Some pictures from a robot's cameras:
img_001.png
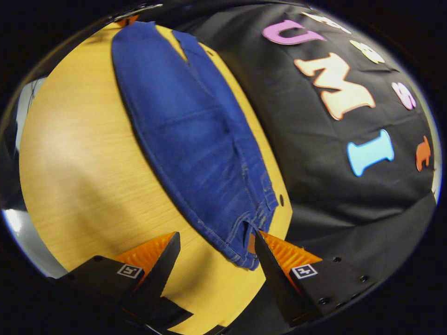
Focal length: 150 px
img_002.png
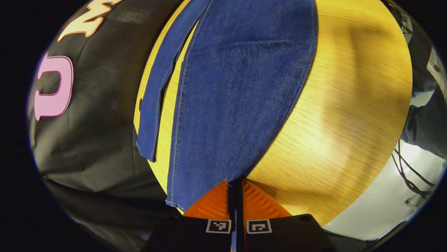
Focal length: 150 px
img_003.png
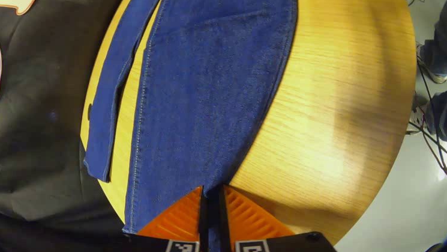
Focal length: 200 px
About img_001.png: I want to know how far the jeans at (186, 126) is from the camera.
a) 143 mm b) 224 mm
b) 224 mm
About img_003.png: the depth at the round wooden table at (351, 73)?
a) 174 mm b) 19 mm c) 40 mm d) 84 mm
d) 84 mm
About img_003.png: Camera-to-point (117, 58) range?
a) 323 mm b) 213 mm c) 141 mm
a) 323 mm
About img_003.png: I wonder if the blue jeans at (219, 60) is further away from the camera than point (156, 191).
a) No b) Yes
a) No
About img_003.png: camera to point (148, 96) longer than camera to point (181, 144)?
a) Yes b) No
a) Yes
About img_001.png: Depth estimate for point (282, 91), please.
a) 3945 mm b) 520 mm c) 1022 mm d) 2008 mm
b) 520 mm
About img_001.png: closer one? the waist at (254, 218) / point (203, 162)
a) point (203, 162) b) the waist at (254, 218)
a) point (203, 162)
